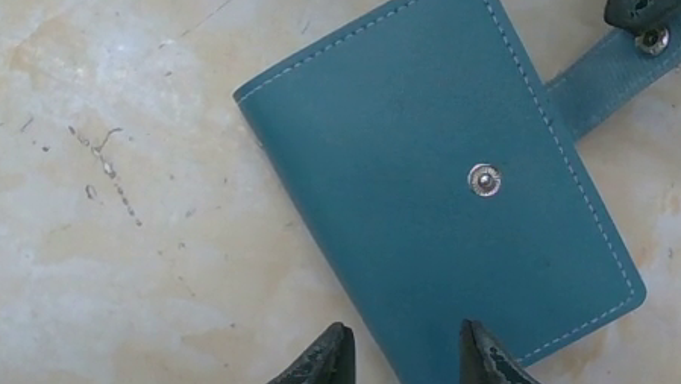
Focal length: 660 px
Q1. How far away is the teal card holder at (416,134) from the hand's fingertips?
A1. 56 mm

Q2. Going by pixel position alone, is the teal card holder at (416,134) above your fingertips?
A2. yes

